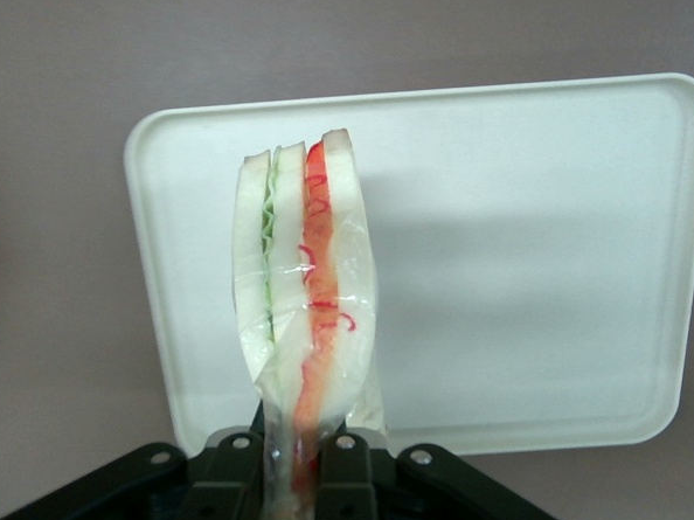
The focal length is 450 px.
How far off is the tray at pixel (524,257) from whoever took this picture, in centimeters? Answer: about 32.1 cm
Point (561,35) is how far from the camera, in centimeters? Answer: about 28.7 cm
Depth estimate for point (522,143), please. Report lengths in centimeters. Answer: about 30.2 cm
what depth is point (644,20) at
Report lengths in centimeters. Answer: about 28.6 cm
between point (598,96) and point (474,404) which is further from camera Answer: point (474,404)
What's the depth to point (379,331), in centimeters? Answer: about 33.4 cm
